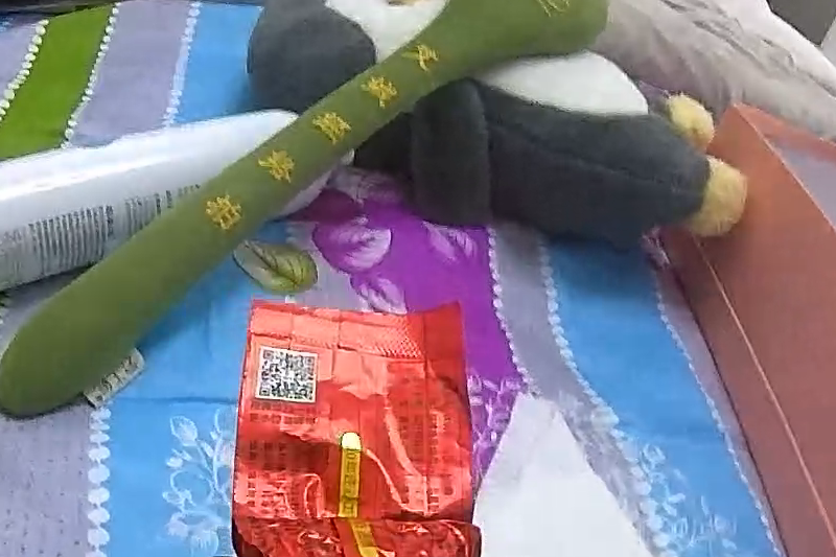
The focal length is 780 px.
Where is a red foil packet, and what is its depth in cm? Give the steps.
Pixel: (357, 542)
Opposite edges: (234, 516), (471, 506)
Span in pixels = √((471 − 234)² + (516 − 506)²) = 237 px
Real span ≈ 5.1 cm
Distance from the camera = focal length × real span ÷ span in pixels = 780 × 5.1 ÷ 237 = 16.8 cm
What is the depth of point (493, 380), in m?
0.38
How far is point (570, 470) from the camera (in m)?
0.34
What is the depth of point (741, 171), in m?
0.44
